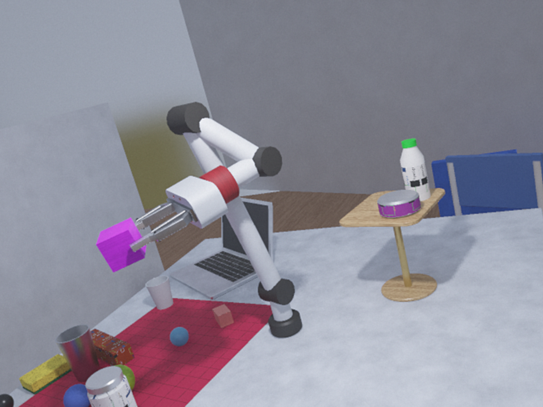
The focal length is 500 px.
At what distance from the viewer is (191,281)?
149.7cm

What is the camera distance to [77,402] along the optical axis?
3.222ft

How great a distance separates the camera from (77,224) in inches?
66.61

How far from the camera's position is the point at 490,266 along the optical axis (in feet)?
3.772

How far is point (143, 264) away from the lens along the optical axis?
1952mm

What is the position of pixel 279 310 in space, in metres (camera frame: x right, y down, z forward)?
(0.017, 0.228, 1.076)

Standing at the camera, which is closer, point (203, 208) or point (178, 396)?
point (203, 208)

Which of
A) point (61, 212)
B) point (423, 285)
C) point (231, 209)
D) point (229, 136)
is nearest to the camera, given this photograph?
point (229, 136)

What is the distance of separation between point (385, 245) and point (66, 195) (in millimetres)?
1036

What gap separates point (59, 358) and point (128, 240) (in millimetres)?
558

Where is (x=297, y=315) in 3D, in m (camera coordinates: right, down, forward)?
(0.057, 0.242, 1.091)

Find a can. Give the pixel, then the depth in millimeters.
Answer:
(399, 203), 997 millimeters

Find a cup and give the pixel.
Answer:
(160, 291)

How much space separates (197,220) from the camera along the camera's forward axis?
0.830 meters

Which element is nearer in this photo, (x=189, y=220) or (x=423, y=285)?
(x=189, y=220)

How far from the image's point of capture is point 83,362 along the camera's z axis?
43.40 inches

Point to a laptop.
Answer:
(230, 258)

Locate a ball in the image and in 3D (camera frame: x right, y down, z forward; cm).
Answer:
(76, 396), at (-38.0, 37.7, 98.4)

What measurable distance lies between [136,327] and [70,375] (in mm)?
205

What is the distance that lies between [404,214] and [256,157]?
1.061 feet

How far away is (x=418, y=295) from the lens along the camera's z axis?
3.581 feet
